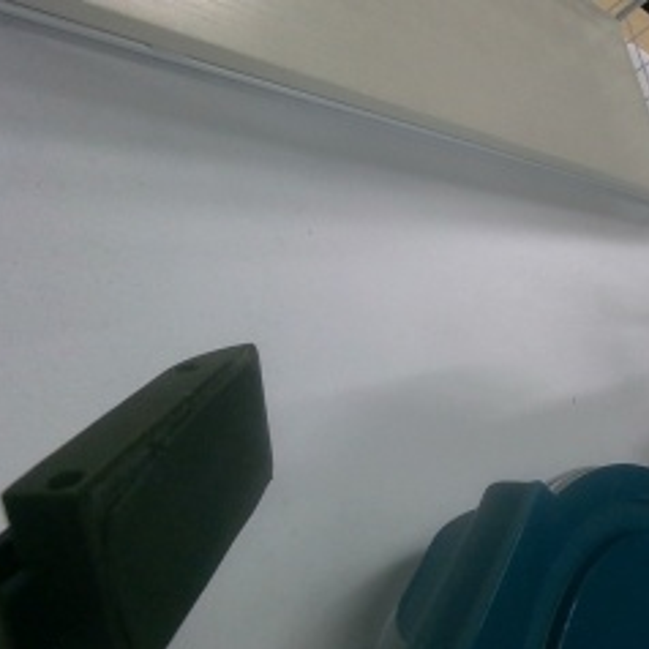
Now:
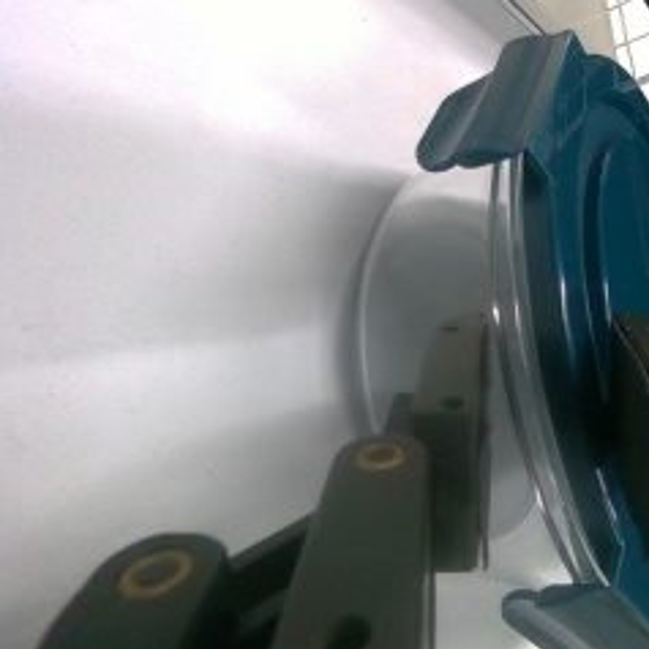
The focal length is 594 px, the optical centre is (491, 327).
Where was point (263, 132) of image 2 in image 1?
[424, 361]
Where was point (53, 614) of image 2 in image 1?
out of view
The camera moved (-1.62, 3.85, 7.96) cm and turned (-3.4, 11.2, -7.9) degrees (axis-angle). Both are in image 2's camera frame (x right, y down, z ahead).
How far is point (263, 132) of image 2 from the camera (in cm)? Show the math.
Match in image 1: (424, 361)
Lens distortion: small
With the camera's turn undone = (424, 361) rotated by (3.4, -11.2, 7.9) degrees = (301, 308)
Shift in y = 308 - 132 = 176 px
Pixels from centre = 308 - 327 = -19 px
Depth = (focal length * move down - pixels from centre * move ahead) / shift = (594 * 3.85 - (-19) * 7.96) / 176 = (2286.9 - (-151.24)) / 176 = 2438.14 / 176 = 13.9 cm
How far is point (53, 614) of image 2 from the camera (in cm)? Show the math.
Match in image 1: out of view, so can't triangulate
Estimated depth ~ 8.8 cm
